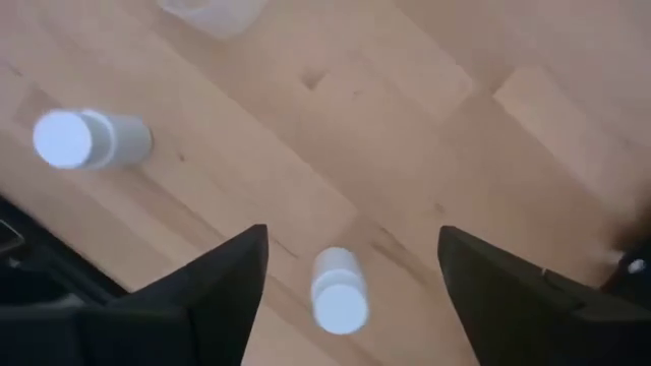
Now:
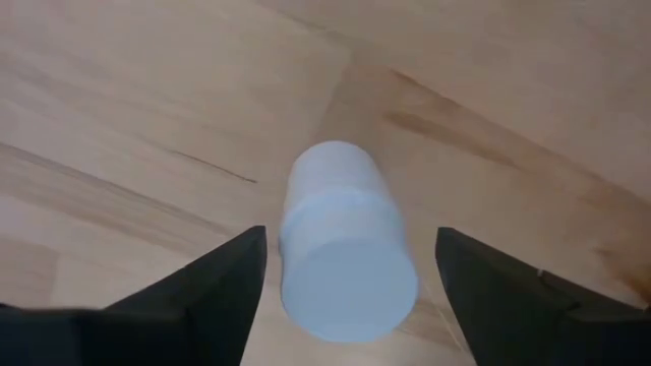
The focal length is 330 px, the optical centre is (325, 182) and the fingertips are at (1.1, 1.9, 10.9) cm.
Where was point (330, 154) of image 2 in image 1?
[341, 253]
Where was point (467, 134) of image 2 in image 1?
[407, 263]
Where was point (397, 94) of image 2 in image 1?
[376, 234]
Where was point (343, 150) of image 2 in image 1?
[343, 253]
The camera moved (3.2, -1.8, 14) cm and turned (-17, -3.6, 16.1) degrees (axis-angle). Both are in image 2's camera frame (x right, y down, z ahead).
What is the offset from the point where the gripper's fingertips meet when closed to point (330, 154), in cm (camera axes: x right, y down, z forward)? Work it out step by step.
In image 1: (341, 253)
Lens distortion: small
With the camera's turn undone = (341, 253) rotated by (17, 3.6, -16.1) degrees = (367, 145)
Disparity in x = 367 − 330 = 37 px
Pixels from centre = 367 − 325 = 42 px
Depth = (focal length × move right − pixels from centre × move ahead) / disparity = (330 × 3.2 − 42 × 14) / 37 = (1056 − 588) / 37 = 468 / 37 = 12.6 cm
Right of the camera = (x − centre x) × depth / focal length = (330 − 325) × 12.6 / 330 = 0.2 cm
Down from the camera = (y − centre y) × depth / focal length = (154 − 182) × 12.6 / 330 = -1.1 cm
From the fingertips = (right, down, depth) − fingertips = (0.2, -1.1, 12.6) − (1.1, 1.9, 10.9) = (-0.9, -3.0, 1.7) cm
Between the fingers? no
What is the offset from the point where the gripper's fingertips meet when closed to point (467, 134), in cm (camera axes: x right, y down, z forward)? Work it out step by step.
In image 1: (407, 263)
Lens distortion: small
With the camera's turn undone = (407, 263) rotated by (17, 3.6, -16.1) degrees = (433, 137)
Disparity in x = 433 − 467 = -34 px
Pixels from centre = 433 − 325 = 108 px
Depth = (focal length × move right − pixels from centre × move ahead) / disparity = (330 × 3.2 − 108 × 14) / (-34) = (1056 − 1512) / (-34) = -456 / (-34) = 13.4 cm
Right of the camera = (x − centre x) × depth / focal length = (467 − 325) × 13.4 / 330 = 5.8 cm
Down from the camera = (y − centre y) × depth / focal length = (134 − 182) × 13.4 / 330 = -1.9 cm
From the fingertips = (right, down, depth) − fingertips = (5.8, -1.9, 13.4) − (1.1, 1.9, 10.9) = (4.7, -3.8, 2.5) cm
Between the fingers? no
